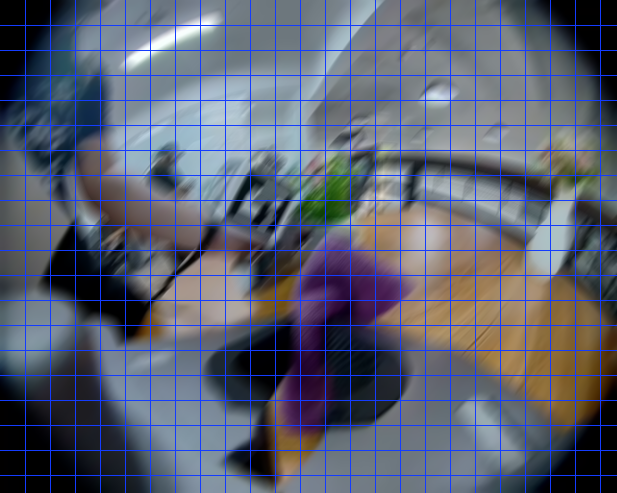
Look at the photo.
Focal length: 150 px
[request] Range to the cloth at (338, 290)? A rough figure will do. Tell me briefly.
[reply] The cloth at (338, 290) is at a depth of 4 inches.
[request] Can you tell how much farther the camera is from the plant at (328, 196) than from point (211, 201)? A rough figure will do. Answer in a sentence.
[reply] The distance from the camera to the plant at (328, 196) exceeds that to point (211, 201) by 4 inches.
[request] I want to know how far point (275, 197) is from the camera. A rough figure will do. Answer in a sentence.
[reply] In this image, the depth of point (275, 197) is roughly 5 inches.
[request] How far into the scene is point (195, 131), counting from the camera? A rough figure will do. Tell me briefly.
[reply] The scene depth at point (195, 131) is 67 inches.
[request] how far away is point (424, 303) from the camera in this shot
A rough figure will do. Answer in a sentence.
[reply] The distance from the camera to point (424, 303) comes out to 6 inches.
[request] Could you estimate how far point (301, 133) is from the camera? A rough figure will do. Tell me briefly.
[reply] Measured from the camera, point (301, 133) is 87 inches away.
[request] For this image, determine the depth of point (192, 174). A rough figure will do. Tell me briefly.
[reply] Point (192, 174) sits 79 inches from the camera.
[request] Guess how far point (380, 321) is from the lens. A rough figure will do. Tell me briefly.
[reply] In camera coordinates, point (380, 321) has a depth of 6 inches.
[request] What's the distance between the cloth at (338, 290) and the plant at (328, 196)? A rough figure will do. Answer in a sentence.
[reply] A string stretched from the cloth at (338, 290) to the plant at (328, 196) would measure 6 inches.
